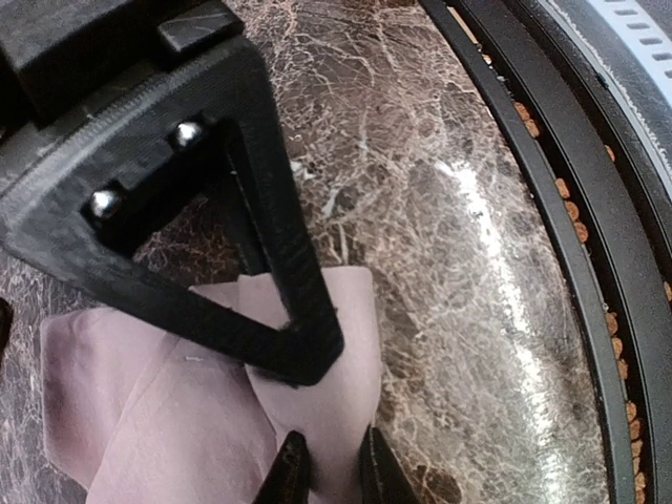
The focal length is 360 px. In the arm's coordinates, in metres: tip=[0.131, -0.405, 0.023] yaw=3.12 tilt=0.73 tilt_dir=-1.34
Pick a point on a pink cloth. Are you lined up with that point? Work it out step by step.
Pink cloth: at (154, 419)
Where the gripper would land if it went straight down: (336, 444)
Offset right in the picture ≈ -0.071 m
Offset up in the picture ≈ -0.001 m
Picture right, in the arm's axes = (cos(yaw), sin(yaw)) = (cos(3.12), sin(3.12)) = (-1.000, 0.022)
Picture up, in the arm's axes = (-sin(yaw), cos(yaw)) = (-0.022, -1.000)
Move = offset right × picture right + offset up × picture up = -0.071 × (-1.000, 0.022) + (-0.001) × (-0.022, -1.000) = (0.071, -0.001) m
Goal = tip + move = (0.131, -0.405) + (0.071, -0.001) = (0.202, -0.406) m
Length of the move = √(0.071² + (-0.001)²) = 0.071 m
Lined up (within 0.02 m)? 0.071 ≥ 0.02, so no
